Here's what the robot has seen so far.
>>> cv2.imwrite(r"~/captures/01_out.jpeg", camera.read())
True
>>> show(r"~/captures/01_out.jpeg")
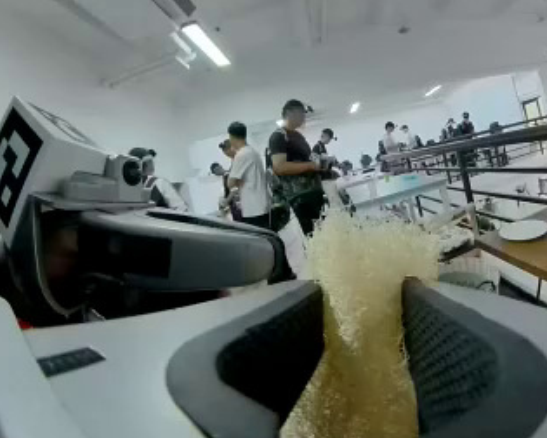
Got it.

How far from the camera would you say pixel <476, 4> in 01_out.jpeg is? Around 2.61 metres.
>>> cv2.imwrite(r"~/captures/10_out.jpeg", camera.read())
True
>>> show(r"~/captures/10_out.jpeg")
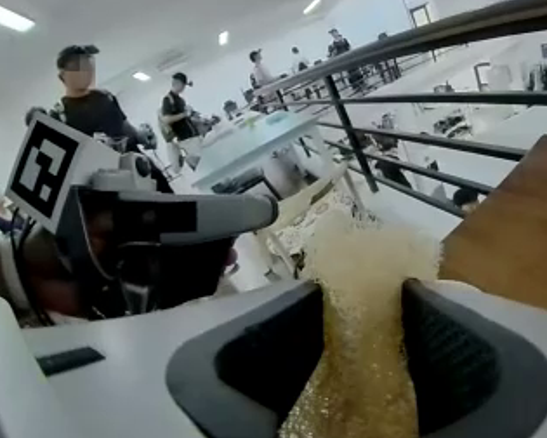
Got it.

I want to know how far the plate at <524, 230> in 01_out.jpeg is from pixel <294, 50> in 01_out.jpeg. They're about 4.58 metres apart.
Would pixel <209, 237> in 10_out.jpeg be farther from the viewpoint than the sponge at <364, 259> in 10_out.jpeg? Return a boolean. true
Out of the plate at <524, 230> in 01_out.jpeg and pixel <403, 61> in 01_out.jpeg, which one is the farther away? Pixel <403, 61> in 01_out.jpeg is further away.
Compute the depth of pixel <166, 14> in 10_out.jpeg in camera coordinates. Pixel <166, 14> in 10_out.jpeg sits about 3.04 metres away.
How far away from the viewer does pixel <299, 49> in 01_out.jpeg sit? Roughly 3.99 metres.
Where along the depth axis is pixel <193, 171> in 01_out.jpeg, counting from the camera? Roughly 5.01 metres from the viewpoint.
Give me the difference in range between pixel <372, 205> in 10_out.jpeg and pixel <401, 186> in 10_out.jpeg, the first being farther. I'd say 0.26 metres.
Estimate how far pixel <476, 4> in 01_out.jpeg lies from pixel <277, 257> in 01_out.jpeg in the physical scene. Best guess: 5.55 metres.
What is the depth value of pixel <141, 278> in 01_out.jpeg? 0.13 metres, roughly.
